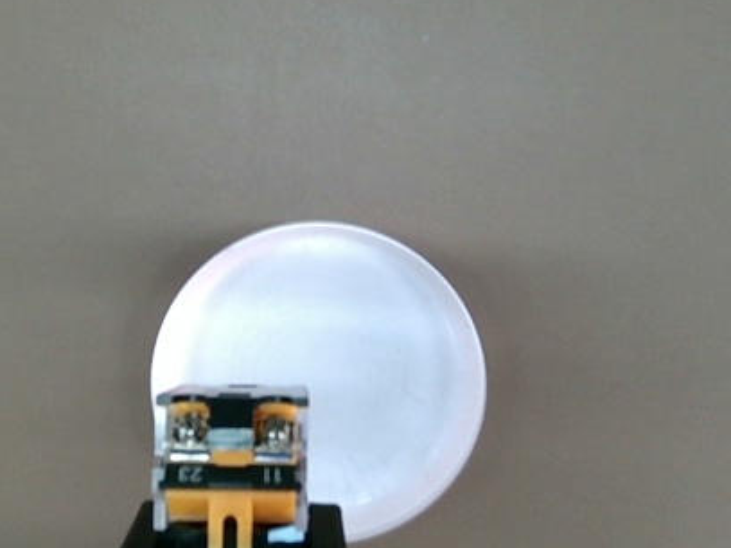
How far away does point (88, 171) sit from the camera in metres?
0.378

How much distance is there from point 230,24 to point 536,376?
25.9cm

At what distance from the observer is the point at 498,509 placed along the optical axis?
1.367 feet

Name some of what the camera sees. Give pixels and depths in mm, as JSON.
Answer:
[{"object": "plate", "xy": [331, 347], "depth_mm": 392}, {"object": "switch", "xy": [228, 473], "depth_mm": 130}]

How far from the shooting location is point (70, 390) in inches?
15.50

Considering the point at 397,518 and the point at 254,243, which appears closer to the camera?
the point at 254,243

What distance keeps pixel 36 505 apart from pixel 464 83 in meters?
0.352

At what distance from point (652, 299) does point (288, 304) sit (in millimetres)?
204

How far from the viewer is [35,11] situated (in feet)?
1.197

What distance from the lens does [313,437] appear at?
39.9 cm

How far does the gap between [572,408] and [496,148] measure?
0.155 metres

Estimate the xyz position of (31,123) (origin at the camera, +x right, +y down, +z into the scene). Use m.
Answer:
(-0.187, -0.085, 0.373)

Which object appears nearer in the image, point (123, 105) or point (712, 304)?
point (123, 105)

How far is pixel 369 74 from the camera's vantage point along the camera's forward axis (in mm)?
380

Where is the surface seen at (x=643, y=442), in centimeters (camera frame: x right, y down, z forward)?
(16.0, 9.8, 41.6)

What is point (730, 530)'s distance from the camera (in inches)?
16.78

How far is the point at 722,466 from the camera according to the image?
42.1cm
